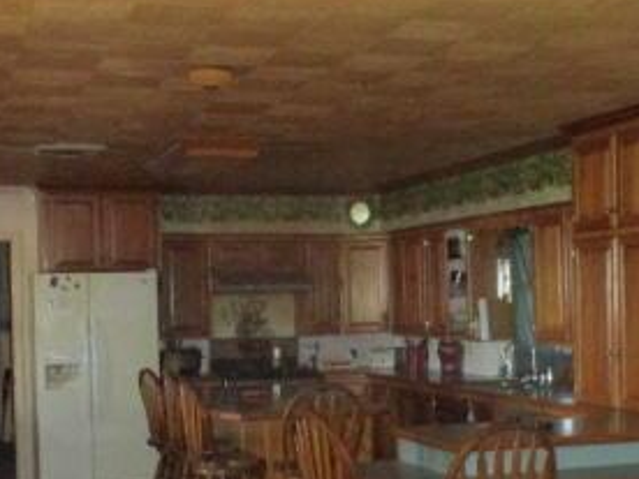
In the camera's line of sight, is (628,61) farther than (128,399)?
No

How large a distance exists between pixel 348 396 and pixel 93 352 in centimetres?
352

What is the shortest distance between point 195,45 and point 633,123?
7.96 feet

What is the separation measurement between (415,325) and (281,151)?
2.42 meters

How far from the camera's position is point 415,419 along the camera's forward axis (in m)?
8.31

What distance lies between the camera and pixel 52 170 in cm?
780

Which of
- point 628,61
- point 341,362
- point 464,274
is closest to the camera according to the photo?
point 628,61

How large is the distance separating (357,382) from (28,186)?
276 cm

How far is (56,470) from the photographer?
8.26 m

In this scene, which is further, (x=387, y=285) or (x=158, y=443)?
(x=387, y=285)

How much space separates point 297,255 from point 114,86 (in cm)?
463

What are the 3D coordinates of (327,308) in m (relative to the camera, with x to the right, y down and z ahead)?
(0.07, 0.55, 9.52)

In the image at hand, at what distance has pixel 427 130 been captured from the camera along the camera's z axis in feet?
20.8

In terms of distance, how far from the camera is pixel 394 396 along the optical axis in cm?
863

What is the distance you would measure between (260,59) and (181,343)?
503 cm

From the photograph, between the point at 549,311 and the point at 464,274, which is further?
the point at 464,274

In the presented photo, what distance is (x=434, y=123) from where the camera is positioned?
610 cm

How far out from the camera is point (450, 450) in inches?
184

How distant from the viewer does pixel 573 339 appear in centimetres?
630

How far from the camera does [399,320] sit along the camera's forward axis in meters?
9.30

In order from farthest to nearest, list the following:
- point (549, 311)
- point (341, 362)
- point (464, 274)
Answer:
point (341, 362)
point (464, 274)
point (549, 311)

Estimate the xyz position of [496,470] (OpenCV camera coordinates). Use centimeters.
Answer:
(59, 77, 393)

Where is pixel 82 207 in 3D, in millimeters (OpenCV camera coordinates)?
(-1683, -223, 8704)
